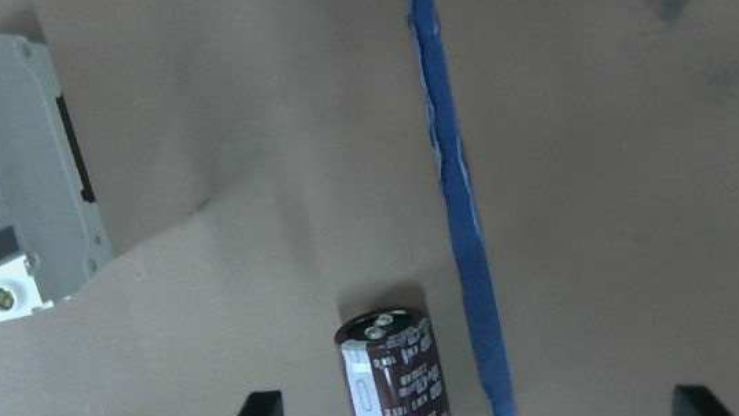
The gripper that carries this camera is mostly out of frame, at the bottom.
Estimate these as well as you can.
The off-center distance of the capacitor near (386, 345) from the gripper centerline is 2.3 cm to the left.
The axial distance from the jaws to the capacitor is 2.8 cm.
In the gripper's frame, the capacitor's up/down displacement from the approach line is 0.4 cm up.
